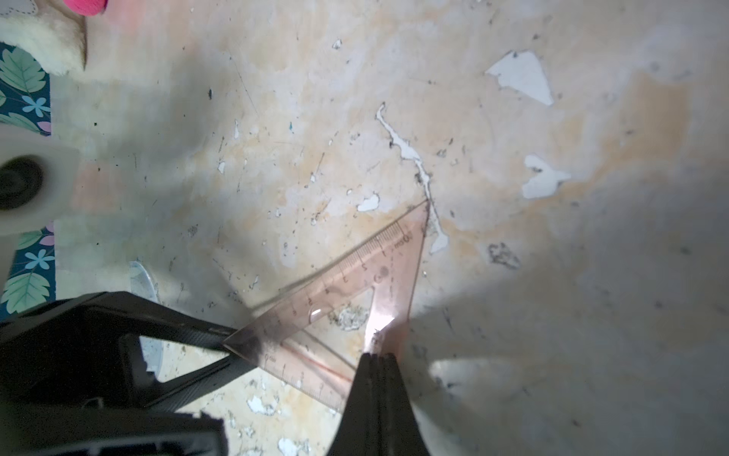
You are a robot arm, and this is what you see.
Q: Could you figure out which of the spot at (239, 217) and the triangular set square @ (346, 272) is farther away?
A: The spot at (239, 217)
Q: Need the closer of the spot at (366, 243) and the spot at (240, 27) to the camera.
A: The spot at (366, 243)
Q: I'm trying to figure out if the spot at (658, 273) or the spot at (342, 301) is closer to the camera. Which?
A: The spot at (658, 273)
Q: Which is more close to camera, the spot at (155, 198) or the spot at (310, 34)?
A: The spot at (310, 34)
